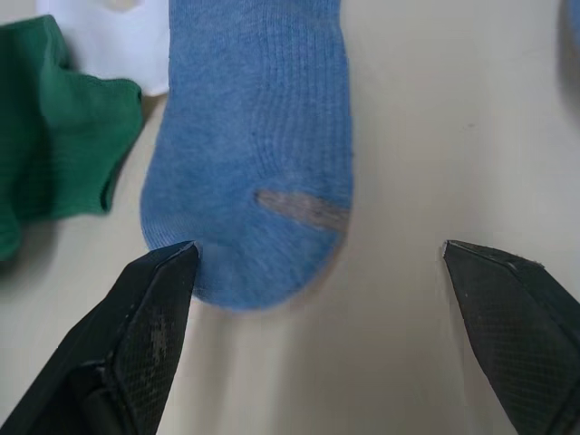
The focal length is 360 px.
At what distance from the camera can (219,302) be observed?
0.102 metres

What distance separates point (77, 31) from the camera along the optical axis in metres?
0.187

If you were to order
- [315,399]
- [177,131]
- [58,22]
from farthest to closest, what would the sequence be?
1. [58,22]
2. [177,131]
3. [315,399]

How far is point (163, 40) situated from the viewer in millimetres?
171

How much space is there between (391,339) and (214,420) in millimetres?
58

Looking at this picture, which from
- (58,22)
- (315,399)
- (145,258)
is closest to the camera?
(145,258)

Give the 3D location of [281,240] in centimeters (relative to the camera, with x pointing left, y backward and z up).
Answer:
(0.3, -9.9, -0.7)

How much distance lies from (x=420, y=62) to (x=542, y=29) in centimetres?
3.9

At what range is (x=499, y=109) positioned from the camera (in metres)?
0.111

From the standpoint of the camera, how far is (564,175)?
0.098 metres

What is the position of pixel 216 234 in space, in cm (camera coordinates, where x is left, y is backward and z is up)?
(2.2, -10.5, -0.5)

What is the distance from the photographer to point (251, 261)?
100mm

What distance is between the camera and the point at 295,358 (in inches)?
4.09

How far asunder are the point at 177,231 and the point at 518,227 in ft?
0.327

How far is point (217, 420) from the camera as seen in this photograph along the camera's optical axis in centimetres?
10.6

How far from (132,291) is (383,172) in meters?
0.078

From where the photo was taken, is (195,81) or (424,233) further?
(195,81)

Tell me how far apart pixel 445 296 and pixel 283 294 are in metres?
0.045

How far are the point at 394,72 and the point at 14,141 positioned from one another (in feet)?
0.494

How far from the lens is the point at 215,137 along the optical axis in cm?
11.9

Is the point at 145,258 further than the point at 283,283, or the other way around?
the point at 283,283

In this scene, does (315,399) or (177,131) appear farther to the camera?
(177,131)

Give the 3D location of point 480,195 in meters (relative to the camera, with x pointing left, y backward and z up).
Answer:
(-0.055, -0.104, 0.006)
